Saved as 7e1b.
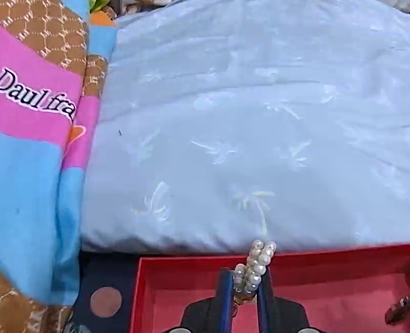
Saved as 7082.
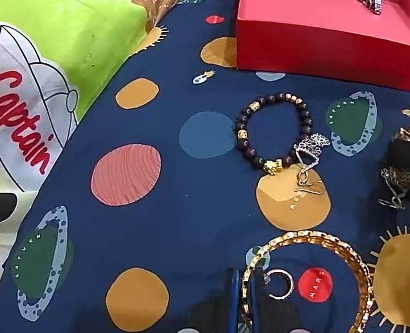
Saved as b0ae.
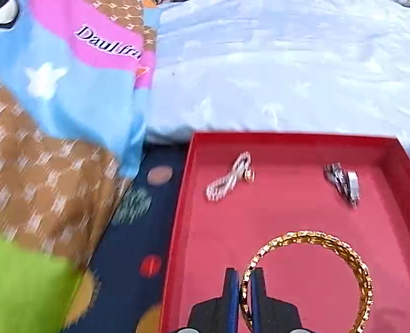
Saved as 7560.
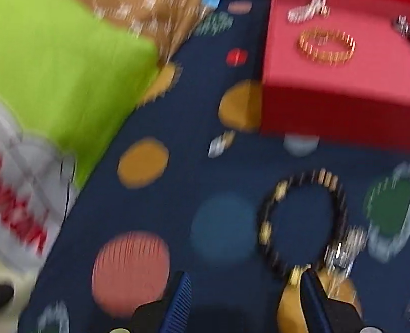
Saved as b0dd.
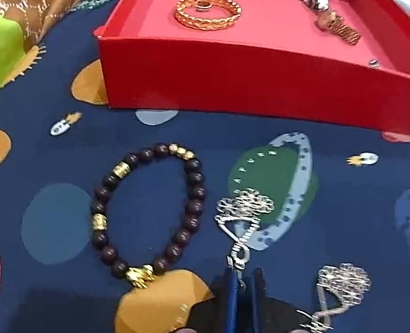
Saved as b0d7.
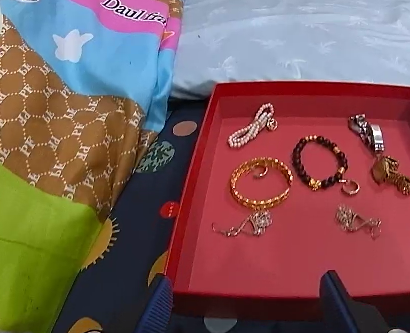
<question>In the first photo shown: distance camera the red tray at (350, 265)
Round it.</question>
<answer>~22 centimetres</answer>
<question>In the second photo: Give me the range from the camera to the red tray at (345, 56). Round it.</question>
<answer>~22 centimetres</answer>
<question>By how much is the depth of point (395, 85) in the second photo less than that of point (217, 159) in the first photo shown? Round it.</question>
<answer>7 centimetres</answer>
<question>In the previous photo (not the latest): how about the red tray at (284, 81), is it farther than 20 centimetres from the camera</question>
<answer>no</answer>
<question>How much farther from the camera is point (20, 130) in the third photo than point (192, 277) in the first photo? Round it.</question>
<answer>6 centimetres</answer>
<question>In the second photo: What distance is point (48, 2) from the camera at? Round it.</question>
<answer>~20 centimetres</answer>
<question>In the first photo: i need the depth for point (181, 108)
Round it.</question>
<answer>~37 centimetres</answer>
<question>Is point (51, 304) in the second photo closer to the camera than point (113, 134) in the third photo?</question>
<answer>yes</answer>
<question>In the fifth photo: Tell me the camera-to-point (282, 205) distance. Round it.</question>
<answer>~15 centimetres</answer>
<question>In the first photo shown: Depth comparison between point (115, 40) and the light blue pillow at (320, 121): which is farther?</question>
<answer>point (115, 40)</answer>
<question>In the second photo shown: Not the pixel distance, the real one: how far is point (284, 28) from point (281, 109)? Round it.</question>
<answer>~6 centimetres</answer>
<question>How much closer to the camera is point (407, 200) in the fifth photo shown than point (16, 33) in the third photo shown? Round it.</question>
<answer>16 centimetres</answer>
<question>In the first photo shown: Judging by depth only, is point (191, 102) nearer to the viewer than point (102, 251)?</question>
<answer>no</answer>
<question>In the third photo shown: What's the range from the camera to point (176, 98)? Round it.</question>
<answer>~42 centimetres</answer>
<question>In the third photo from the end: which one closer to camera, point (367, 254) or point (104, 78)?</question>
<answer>point (367, 254)</answer>
